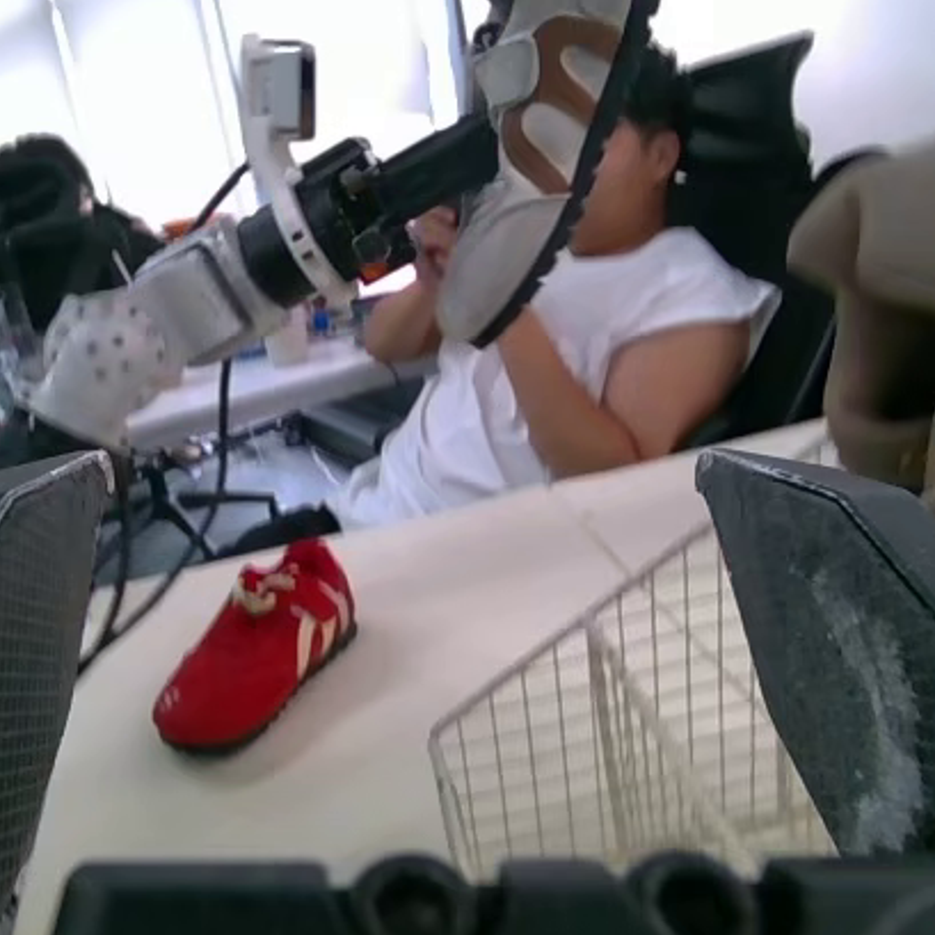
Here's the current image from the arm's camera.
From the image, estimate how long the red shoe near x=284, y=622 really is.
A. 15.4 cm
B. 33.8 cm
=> A
